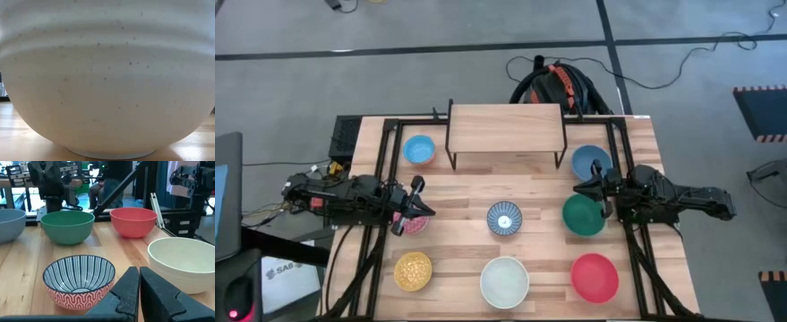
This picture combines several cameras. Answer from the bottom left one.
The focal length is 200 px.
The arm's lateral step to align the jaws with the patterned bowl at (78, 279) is 0.093 metres to the left.
